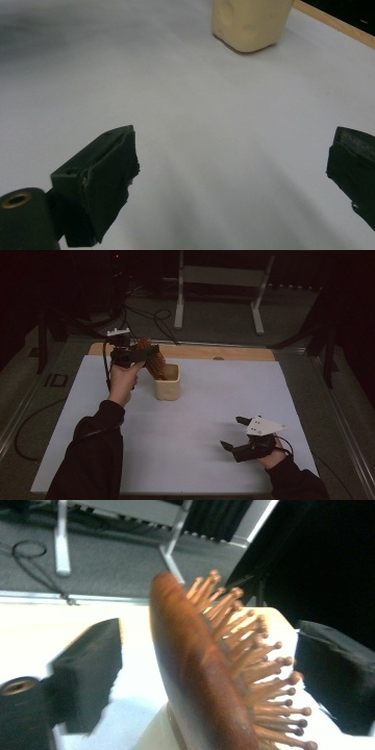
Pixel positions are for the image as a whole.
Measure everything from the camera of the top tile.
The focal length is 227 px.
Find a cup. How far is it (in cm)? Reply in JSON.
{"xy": [251, 21], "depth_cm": 26.8}
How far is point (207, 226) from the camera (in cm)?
15.9
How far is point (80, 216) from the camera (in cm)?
6.2
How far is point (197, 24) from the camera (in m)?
0.353
